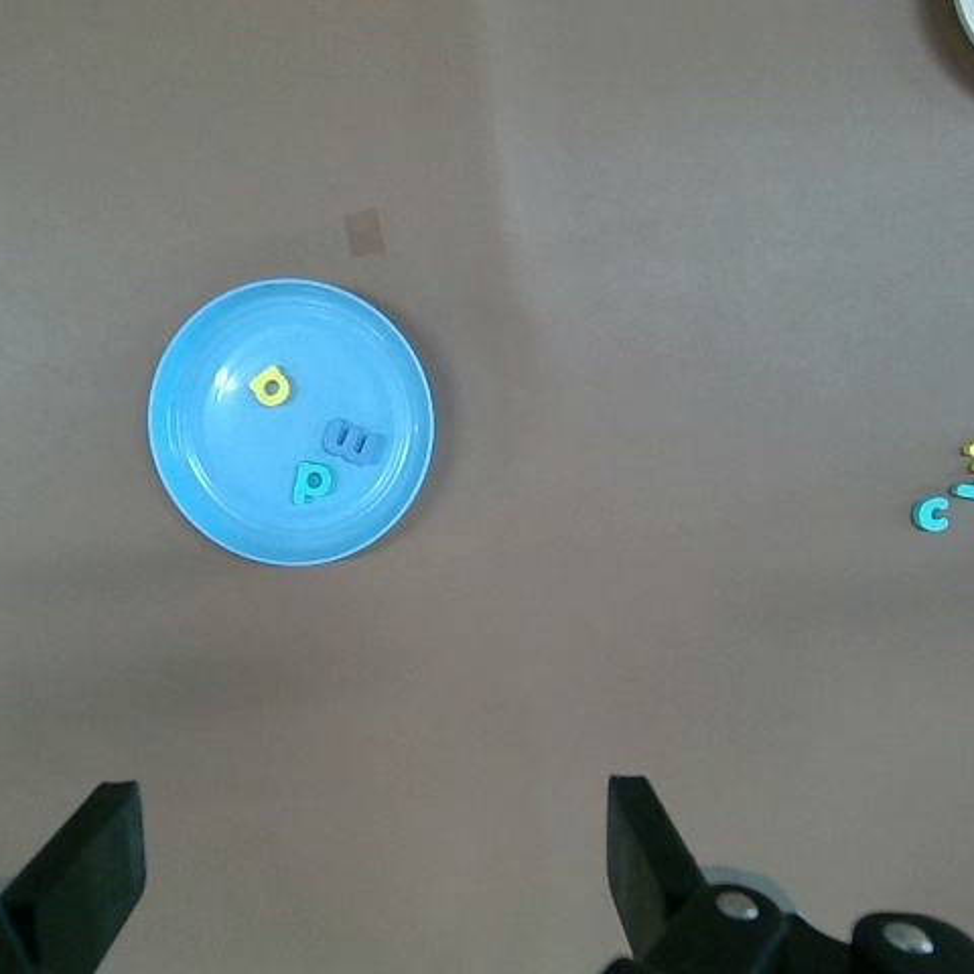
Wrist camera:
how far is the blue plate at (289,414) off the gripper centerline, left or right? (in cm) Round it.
9cm to the left
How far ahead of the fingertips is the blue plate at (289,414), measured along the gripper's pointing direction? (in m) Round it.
0.41m
